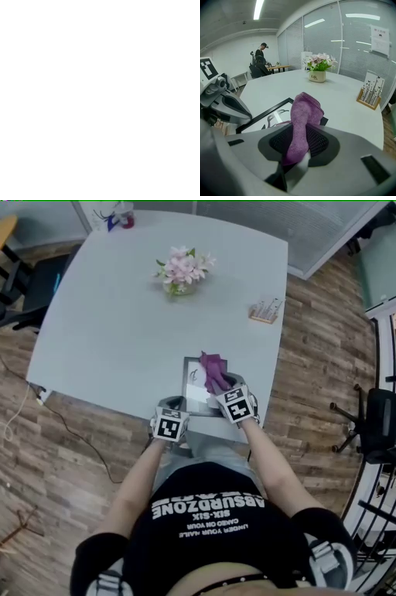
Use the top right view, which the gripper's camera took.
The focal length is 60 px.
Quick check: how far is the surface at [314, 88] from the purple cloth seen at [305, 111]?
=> 21.8 cm
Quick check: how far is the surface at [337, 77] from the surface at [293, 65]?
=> 225.2 cm
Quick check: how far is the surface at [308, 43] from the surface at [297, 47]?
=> 59.9 cm
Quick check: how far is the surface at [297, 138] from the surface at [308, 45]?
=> 201.5 cm
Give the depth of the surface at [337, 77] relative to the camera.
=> 52.3 cm
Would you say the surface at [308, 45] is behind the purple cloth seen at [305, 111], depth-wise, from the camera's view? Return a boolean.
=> True
